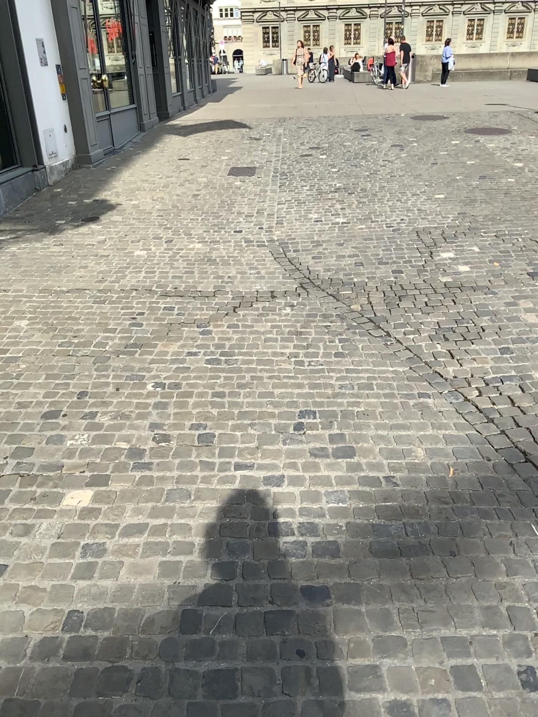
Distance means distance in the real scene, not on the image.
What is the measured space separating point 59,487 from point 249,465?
30.2 inches

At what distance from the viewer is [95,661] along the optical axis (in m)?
1.68

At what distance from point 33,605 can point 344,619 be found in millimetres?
960

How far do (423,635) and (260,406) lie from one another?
4.59 feet

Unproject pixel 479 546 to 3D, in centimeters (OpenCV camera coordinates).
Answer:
(74, 68, 209)

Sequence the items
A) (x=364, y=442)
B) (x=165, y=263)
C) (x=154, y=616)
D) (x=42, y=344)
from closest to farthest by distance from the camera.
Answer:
(x=154, y=616), (x=364, y=442), (x=42, y=344), (x=165, y=263)

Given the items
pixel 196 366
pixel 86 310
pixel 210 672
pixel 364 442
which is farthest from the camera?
pixel 86 310

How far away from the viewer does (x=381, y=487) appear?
7.81ft

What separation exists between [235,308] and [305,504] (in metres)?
2.00

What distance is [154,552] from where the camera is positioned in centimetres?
206

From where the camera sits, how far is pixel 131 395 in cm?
302

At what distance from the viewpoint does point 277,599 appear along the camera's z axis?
6.16 ft

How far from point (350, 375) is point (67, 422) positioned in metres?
1.46

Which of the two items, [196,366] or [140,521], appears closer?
[140,521]

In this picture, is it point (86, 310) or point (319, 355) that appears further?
point (86, 310)

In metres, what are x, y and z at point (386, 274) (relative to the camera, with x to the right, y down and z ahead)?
(0.90, -0.58, 4.53)

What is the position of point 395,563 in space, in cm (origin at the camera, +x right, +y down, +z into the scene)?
(43, 72, 202)

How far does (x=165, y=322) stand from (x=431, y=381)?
1.71 meters

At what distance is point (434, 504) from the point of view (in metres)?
2.29

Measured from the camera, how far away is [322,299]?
164 inches

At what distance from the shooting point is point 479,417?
2844 mm

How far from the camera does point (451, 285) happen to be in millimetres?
4270

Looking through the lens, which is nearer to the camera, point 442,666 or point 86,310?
point 442,666
